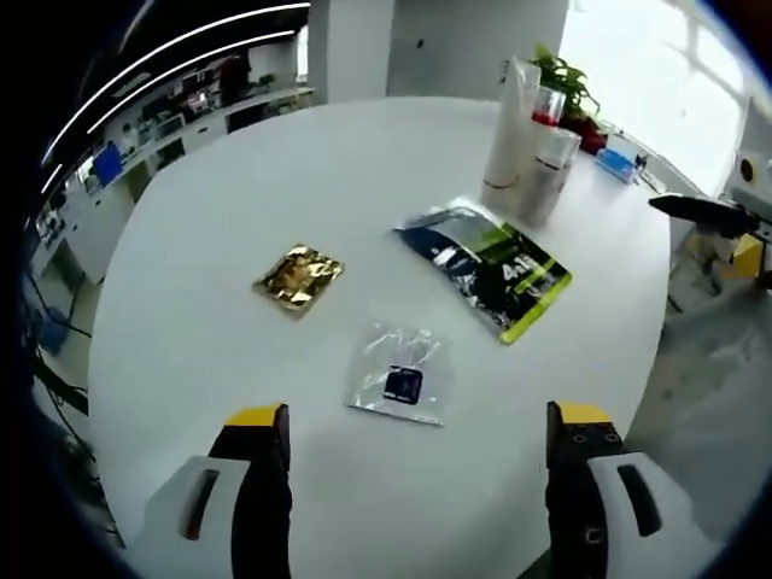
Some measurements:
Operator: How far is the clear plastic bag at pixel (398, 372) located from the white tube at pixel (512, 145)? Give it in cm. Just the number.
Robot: 24
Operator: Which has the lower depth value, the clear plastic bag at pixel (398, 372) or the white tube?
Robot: clear plastic bag
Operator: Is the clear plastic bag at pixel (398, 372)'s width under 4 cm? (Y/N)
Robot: N
